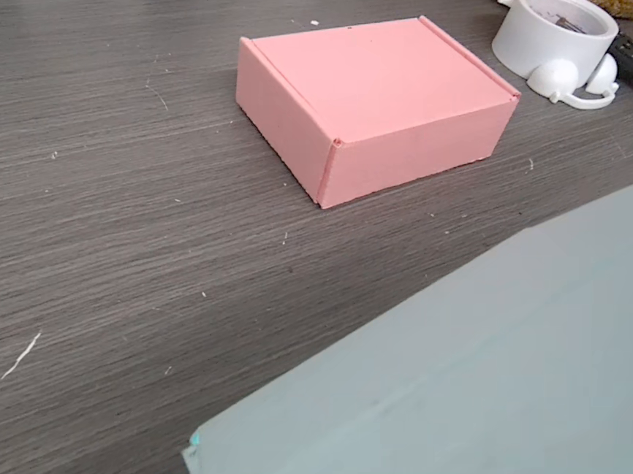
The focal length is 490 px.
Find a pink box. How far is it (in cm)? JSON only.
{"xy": [373, 104], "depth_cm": 28.4}
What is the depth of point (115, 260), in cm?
24.5
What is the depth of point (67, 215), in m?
0.259
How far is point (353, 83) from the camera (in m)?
0.295
